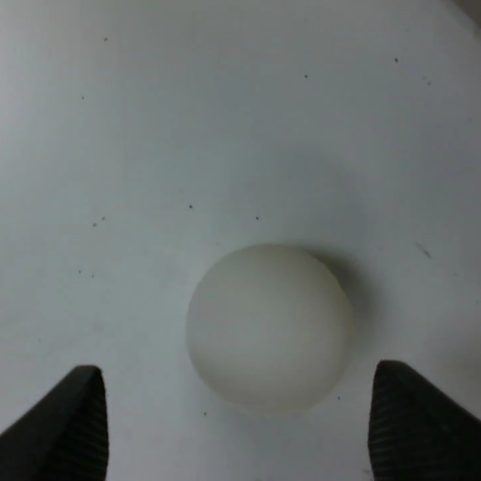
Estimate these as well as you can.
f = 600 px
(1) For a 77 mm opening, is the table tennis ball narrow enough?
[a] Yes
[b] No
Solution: a
